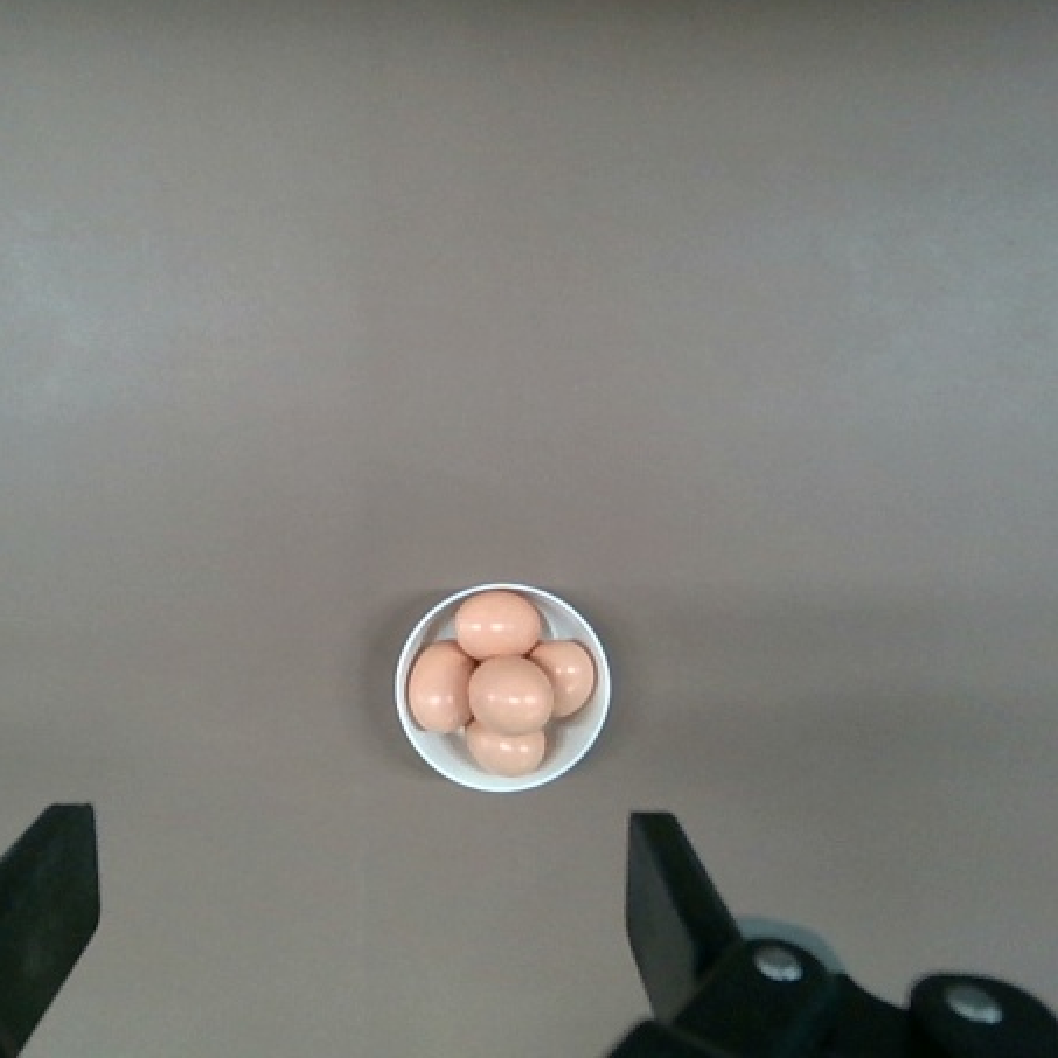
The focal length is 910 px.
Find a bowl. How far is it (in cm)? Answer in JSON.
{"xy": [573, 732], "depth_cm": 52.0}
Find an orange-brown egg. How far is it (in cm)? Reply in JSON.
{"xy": [568, 662], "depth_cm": 50.4}
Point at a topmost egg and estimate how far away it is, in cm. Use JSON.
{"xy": [496, 624], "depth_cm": 49.8}
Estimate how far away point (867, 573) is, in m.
0.549
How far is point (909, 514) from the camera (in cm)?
54.6
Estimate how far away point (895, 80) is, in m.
0.527
